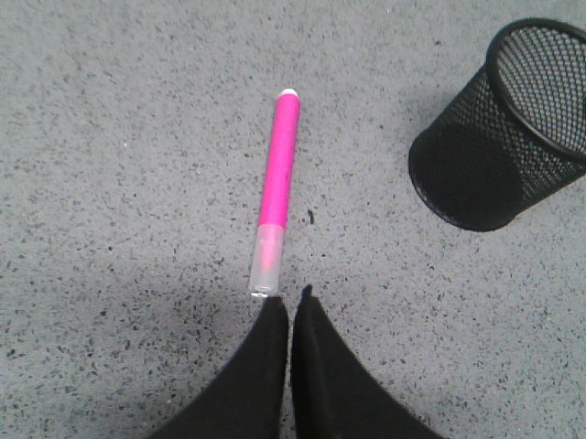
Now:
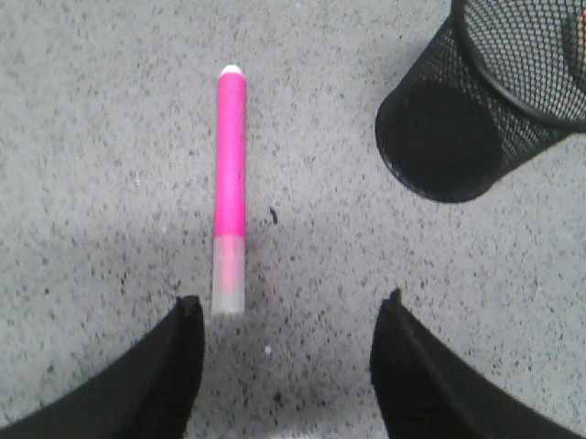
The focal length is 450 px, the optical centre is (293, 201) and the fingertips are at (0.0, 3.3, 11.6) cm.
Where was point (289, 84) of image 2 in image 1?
[336, 111]
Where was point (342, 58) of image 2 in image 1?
[385, 97]
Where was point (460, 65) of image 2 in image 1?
[489, 106]
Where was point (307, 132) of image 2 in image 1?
[348, 152]
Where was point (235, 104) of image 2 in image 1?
[290, 119]
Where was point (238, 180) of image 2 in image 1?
[285, 181]
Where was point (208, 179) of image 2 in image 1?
[258, 178]
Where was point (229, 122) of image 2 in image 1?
[282, 133]
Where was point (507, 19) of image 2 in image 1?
[537, 67]
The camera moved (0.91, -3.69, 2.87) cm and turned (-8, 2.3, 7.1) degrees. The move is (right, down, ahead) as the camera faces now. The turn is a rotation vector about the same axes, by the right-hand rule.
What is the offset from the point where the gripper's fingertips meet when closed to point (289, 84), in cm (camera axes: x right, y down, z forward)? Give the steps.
In image 1: (336, 111)
Lens distortion: small
Corrected for the turn = (336, 111) rotated by (8, -2.3, -7.1) degrees = (303, 40)
Shift in y = 40 - 84 = -44 px
Pixels from centre = 40 - 201 = -161 px
Depth = (focal length * move down - pixels from centre * move ahead) / shift = (450 * (-3.69) - (-161) * 2.87) / (-44) = (-1660.5 - (-462.07)) / (-44) = -1198.43 / (-44) = 27.2 cm
Right of the camera = (x - centre x) * depth / focal length = (289 - 293) * 27.2 / 450 = -0.2 cm
Down from the camera = (y - centre y) * depth / focal length = (84 - 201) * 27.2 / 450 = -7.1 cm
From the fingertips = (right, down, depth) - fingertips = (-0.2, -7.1, 27.2) - (0.0, 3.3, 11.6) = (-0.2, -10.4, 15.6) cm
Would the fingertips close on that exact spot? no
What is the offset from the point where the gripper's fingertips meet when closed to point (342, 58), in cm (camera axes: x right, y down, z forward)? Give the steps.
In image 1: (385, 97)
Lens distortion: small
Corrected for the turn = (385, 97) rotated by (8, -2.3, -7.1) degrees = (352, 19)
Shift in y = 19 - 58 = -39 px
Pixels from centre = 19 - 201 = -182 px
Depth = (focal length * move down - pixels from centre * move ahead) / shift = (450 * (-3.69) - (-182) * 2.87) / (-39) = (-1660.5 - (-522.34)) / (-39) = -1138.16 / (-39) = 29.2 cm
Right of the camera = (x - centre x) * depth / focal length = (342 - 293) * 29.2 / 450 = 3.2 cm
Down from the camera = (y - centre y) * depth / focal length = (58 - 201) * 29.2 / 450 = -9.3 cm
From the fingertips = (right, down, depth) - fingertips = (3.2, -9.3, 29.2) - (0.0, 3.3, 11.6) = (3.2, -12.6, 17.6) cm
Would the fingertips close on that exact spot? no
